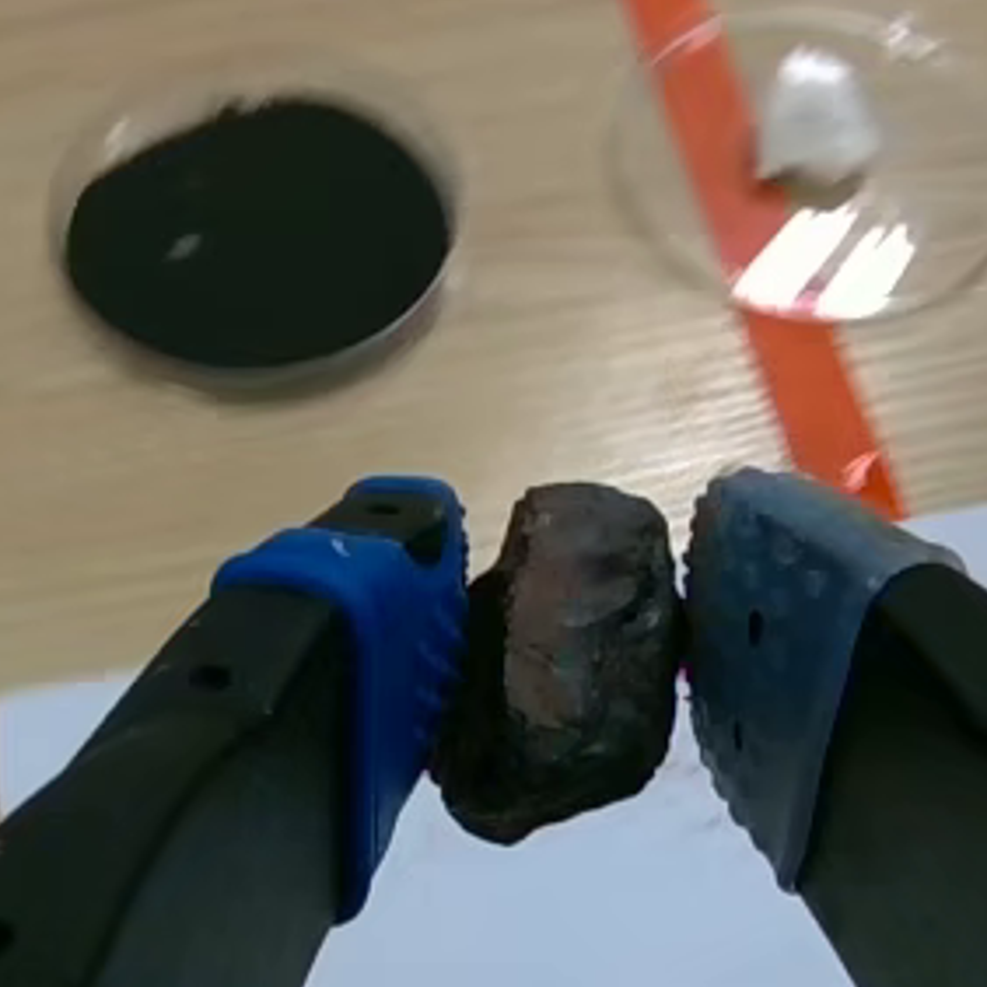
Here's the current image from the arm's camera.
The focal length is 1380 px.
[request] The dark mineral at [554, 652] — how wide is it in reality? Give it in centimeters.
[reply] 2.1 cm
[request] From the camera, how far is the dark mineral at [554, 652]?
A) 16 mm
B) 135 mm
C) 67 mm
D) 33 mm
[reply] B)
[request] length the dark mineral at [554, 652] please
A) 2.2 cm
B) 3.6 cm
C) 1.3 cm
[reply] B)
